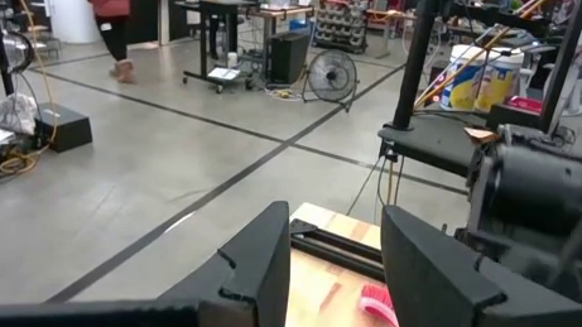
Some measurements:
Measured from the camera, point <213, 159> is 3.03 m away.
The camera depth at point <85, 240> is 2.16 m.
Comparing point <131, 81> and point <458, 133>, the smaller distance from the camera belongs to point <458, 133>.
Point <522, 236> appears at a camera distance of 0.25 m.
